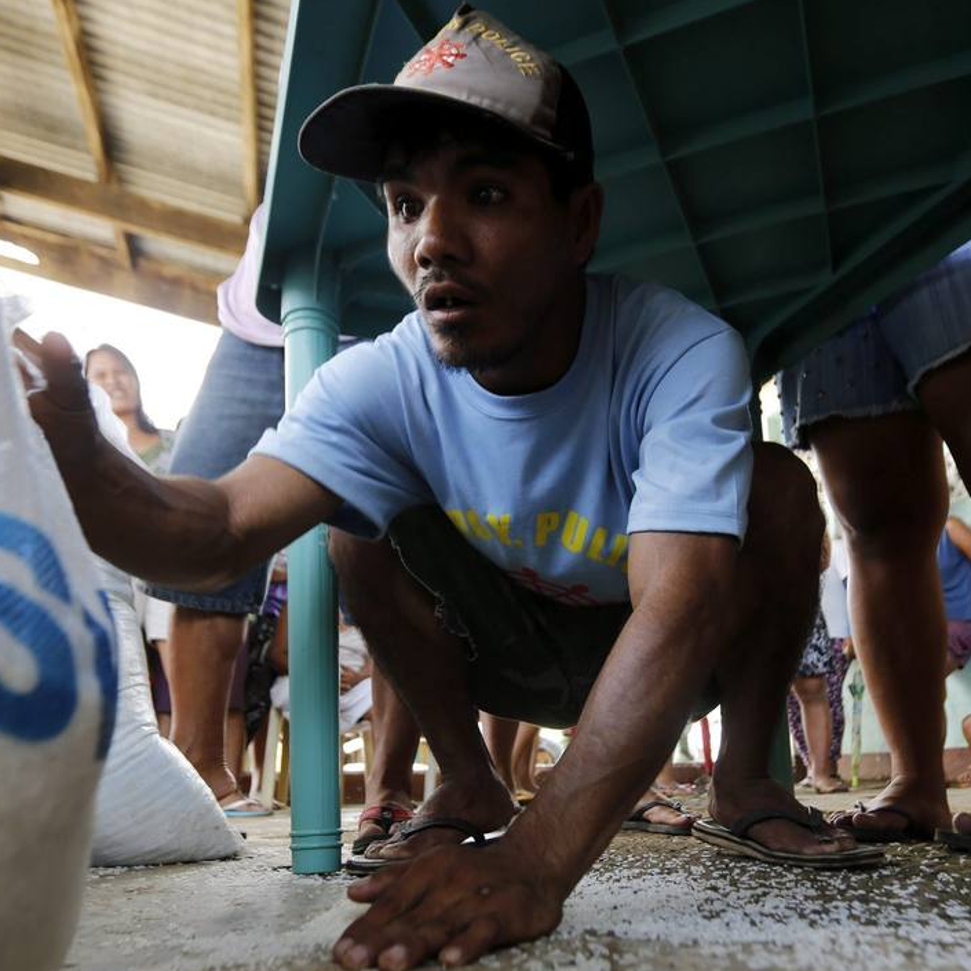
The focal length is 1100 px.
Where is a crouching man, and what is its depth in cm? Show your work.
Position in the image: (507, 507)
Edges: (404, 69), (559, 916)
Size in the image = √((559 − 404)² + (916 − 69)²) = 861 px
Physical size ≈ 85.9 cm
Distance = focal length × physical size / size in the image = 1100 × 85.9 / 861 = 109.7 cm
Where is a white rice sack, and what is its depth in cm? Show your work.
Position in the image: (150, 771)
Edges: (106, 566), (170, 861)
Size in the image = √((170 − 106)² + (861 − 566)²) = 302 px
Physical size ≈ 36.0 cm
Distance = focal length × physical size / size in the image = 1100 × 36.0 / 302 = 131.1 cm
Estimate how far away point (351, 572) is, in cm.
131.0
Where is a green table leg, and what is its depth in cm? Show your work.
Position in the image: (314, 617)
Edges: (303, 260), (320, 868)
Size in the image = √((320 − 303)² + (868 − 260)²) = 608 px
Physical size ≈ 70.1 cm
Distance = focal length × physical size / size in the image = 1100 × 70.1 / 608 = 126.8 cm
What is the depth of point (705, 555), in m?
0.927
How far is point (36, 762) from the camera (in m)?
0.524
